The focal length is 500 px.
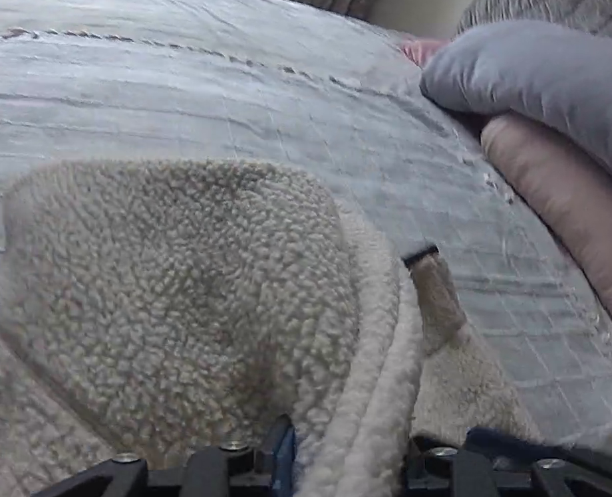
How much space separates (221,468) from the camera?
8.9 cm

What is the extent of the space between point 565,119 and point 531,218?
177 millimetres

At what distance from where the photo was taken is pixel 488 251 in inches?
24.12

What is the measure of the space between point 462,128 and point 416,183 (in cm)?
36.5

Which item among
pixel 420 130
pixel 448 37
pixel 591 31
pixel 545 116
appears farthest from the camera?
pixel 448 37

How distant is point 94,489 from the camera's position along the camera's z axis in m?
0.082

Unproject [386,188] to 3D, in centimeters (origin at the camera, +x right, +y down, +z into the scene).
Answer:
(10.4, -8.0, 63.9)

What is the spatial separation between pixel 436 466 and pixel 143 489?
2.51 inches

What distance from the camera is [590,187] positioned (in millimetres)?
681

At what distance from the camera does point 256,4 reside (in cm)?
123.3

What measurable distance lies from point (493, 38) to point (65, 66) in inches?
32.64

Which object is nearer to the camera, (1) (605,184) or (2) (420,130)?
(1) (605,184)

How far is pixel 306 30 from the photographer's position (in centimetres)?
116.6

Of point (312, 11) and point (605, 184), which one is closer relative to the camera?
point (605, 184)

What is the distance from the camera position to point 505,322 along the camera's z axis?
0.508 meters

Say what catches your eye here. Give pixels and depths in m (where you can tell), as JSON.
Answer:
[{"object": "grey quilted bed", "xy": [84, 84], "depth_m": 0.580}, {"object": "cream fleece garment", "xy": [177, 290]}]

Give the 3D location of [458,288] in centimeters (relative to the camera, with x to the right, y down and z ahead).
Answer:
(16.9, 4.2, 52.5)

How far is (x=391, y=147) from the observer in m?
0.757
